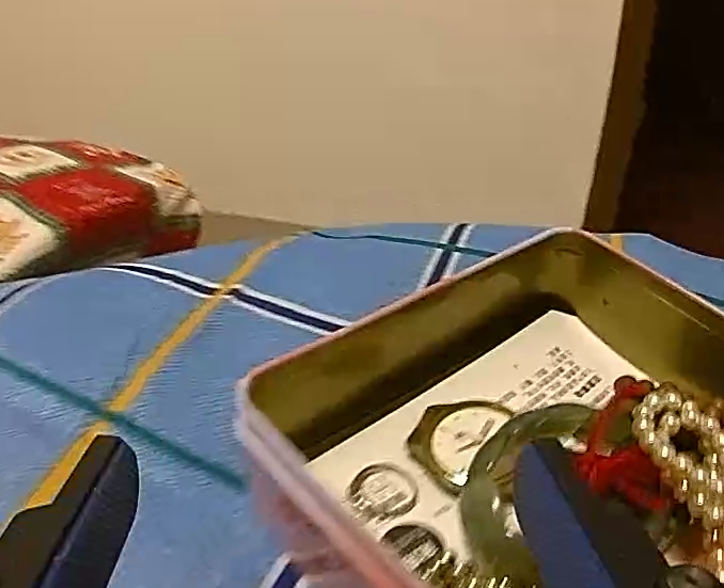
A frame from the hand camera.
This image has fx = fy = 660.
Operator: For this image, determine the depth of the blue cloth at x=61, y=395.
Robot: 21.1 centimetres.
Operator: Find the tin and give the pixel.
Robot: x=627, y=288
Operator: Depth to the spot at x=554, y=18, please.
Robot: 108.8 centimetres.
